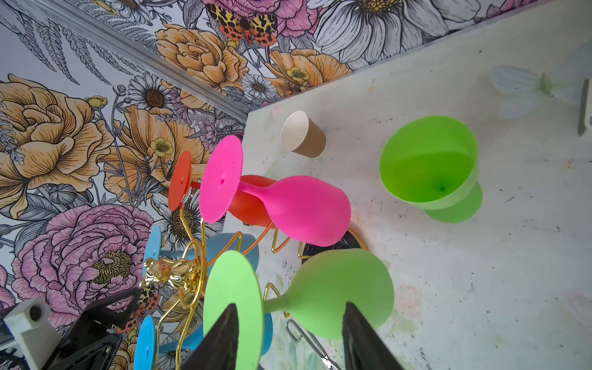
[request] How far back from the lens is the paper cup @ [303, 139]? No need to be exact.
[reply] Roughly 0.44 m.
[request] Teleop here, how wide is the paper cup @ [303, 139] so I can set the jaws? No need to be exact.
[reply] Roughly 0.11 m.
